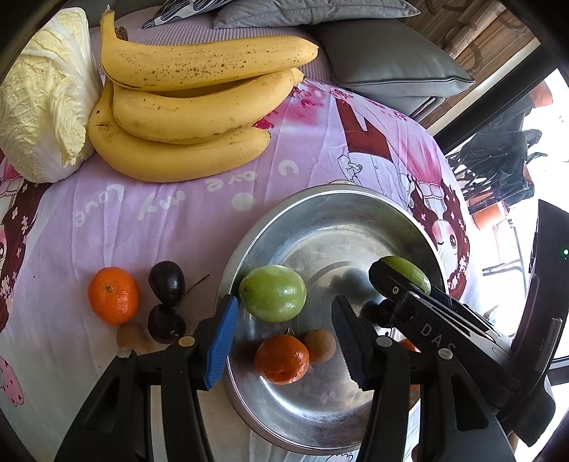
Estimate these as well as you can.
Keeping the tangerine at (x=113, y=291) where it is, which way must the metal bowl at (x=329, y=231) be moved to reach it, right or left? Answer: left
Consider the green fruit at (x=273, y=291). Is the tangerine to its right or its left in the image? Answer: left
Judging by depth from the camera, is the tangerine farther or closer than the metal bowl at (x=329, y=231)? Answer: closer
